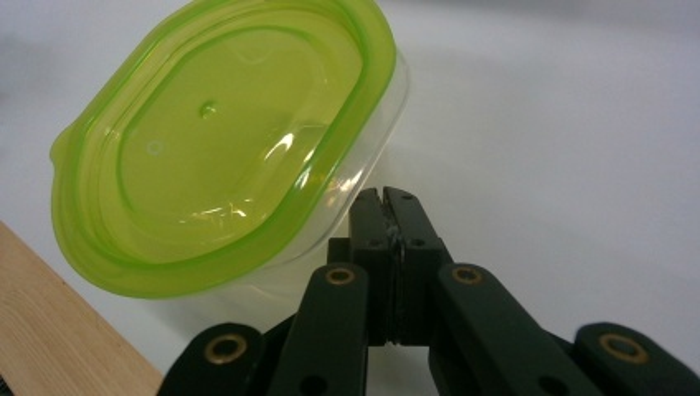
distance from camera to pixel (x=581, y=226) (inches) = 5
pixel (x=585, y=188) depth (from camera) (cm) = 13
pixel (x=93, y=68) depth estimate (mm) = 241
